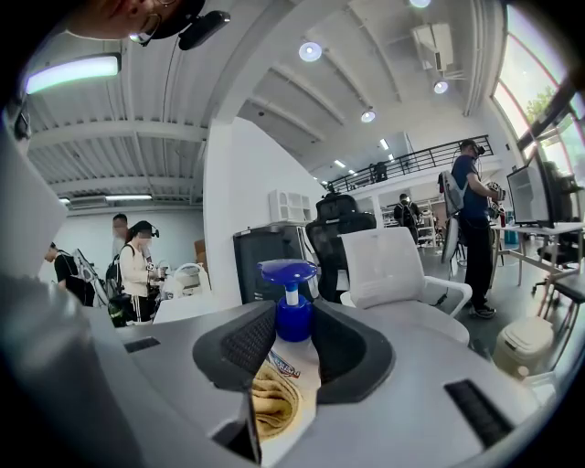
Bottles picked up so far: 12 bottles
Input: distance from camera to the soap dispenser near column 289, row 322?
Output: 0.09 m
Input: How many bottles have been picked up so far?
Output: So far, 12 bottles have been picked up.
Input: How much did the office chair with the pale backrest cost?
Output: Can't tell from the photo.
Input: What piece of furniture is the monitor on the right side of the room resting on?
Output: Table
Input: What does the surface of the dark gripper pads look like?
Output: The dark pads have a textured surface covered in small bumps or dimples.
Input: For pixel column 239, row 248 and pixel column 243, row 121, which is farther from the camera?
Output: Pixel column 243, row 121
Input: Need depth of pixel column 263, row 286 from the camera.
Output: 1.11 m
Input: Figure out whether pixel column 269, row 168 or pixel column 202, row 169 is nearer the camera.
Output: Pixel column 202, row 169
